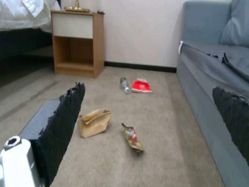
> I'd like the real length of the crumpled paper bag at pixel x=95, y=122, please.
Roughly 167 millimetres at its longest.
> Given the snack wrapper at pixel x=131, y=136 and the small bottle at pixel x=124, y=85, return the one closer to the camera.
The snack wrapper is in front.
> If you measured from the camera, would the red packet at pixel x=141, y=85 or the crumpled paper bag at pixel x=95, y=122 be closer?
I'd say the crumpled paper bag.
